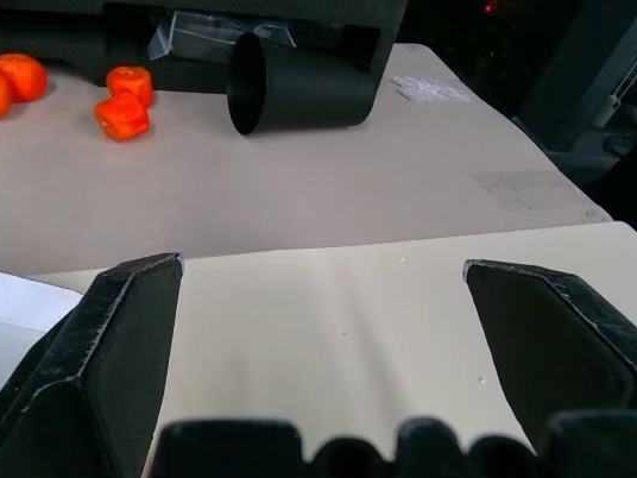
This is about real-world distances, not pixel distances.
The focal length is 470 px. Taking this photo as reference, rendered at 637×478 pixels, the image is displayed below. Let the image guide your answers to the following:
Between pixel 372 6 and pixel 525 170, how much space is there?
20.0 centimetres

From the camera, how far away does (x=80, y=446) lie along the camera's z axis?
2.32 inches

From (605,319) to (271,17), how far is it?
33.7 cm

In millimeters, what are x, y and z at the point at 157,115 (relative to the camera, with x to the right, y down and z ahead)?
(-126, -96, 359)

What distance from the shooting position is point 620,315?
2.80 inches

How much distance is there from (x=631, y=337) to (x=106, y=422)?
0.073 m

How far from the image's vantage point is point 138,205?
27.9cm

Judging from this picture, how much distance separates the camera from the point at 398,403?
212 millimetres

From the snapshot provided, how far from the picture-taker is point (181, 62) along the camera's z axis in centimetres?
35.4

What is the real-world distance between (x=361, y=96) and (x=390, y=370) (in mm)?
235

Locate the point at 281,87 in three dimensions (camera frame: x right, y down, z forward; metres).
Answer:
(-0.027, -0.106, 0.329)

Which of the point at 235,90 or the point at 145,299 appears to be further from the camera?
the point at 235,90

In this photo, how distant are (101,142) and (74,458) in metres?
0.301

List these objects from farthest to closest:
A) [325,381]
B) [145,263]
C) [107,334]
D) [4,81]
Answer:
[4,81]
[325,381]
[145,263]
[107,334]

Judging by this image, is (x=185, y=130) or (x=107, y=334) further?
(x=185, y=130)

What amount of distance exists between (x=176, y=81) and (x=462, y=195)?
0.244 m

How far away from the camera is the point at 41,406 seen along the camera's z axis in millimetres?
53

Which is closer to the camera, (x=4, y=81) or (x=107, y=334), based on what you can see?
(x=107, y=334)

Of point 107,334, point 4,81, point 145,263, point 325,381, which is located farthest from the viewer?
point 4,81

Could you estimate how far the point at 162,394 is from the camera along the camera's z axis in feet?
0.272

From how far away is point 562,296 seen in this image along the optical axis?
75mm

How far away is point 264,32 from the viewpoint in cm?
35.8

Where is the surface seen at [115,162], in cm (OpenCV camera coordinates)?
(-13.5, -5.1, 30.5)
